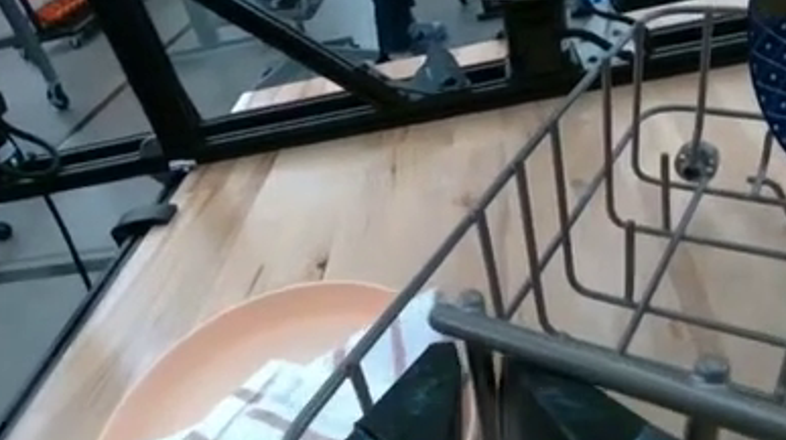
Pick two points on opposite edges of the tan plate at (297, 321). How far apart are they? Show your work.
Physical span ≈ 15.4 cm
Edge pixels: (108, 421), (364, 284)
Span in pixels = √((364 − 108)² + (421 − 284)²) = 290 px
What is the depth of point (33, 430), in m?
0.406
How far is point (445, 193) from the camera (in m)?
0.518
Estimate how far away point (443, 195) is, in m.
0.516
